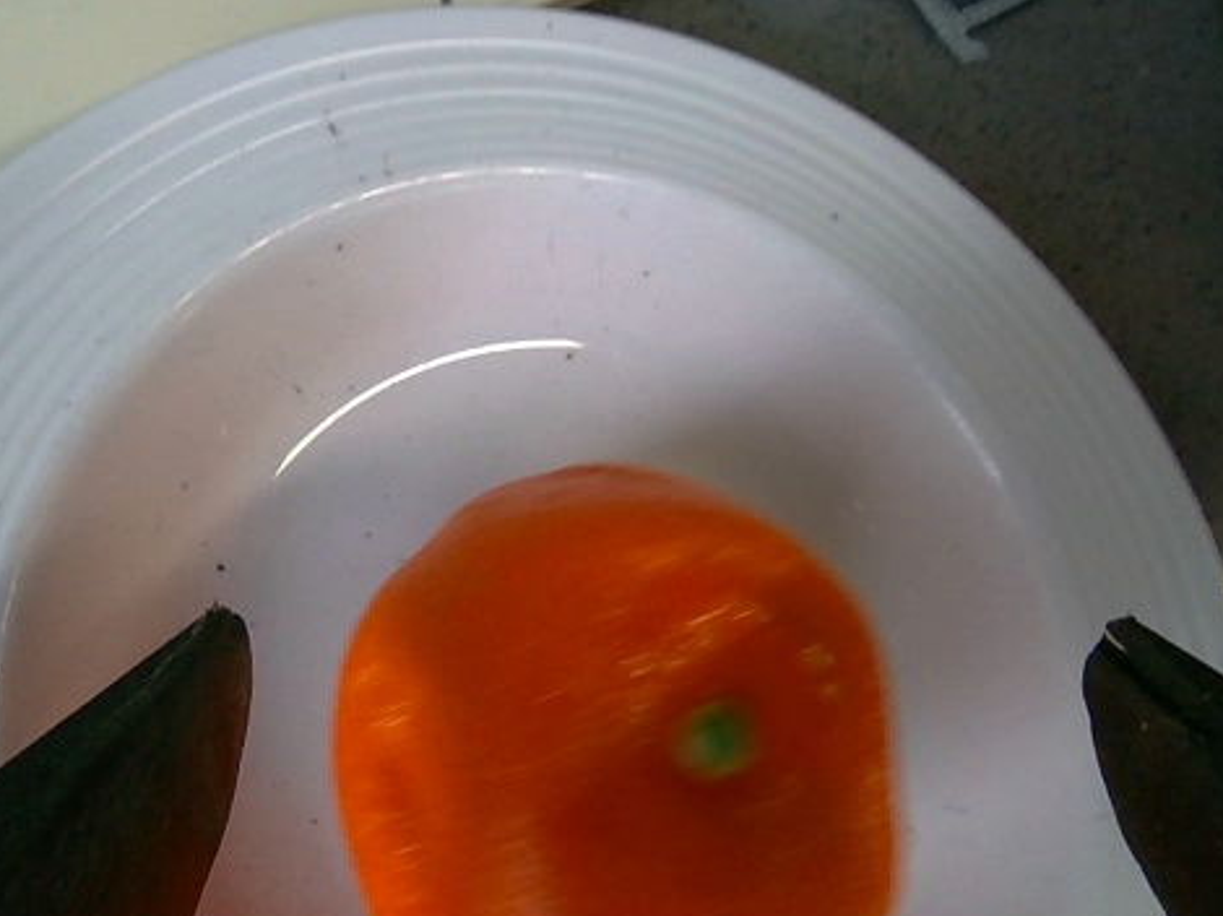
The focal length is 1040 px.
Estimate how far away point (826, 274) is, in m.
0.181
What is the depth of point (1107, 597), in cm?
17.2
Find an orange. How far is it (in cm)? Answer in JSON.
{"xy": [615, 727], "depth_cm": 11.0}
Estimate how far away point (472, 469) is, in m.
0.173
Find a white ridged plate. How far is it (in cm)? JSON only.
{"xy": [355, 271], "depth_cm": 16.4}
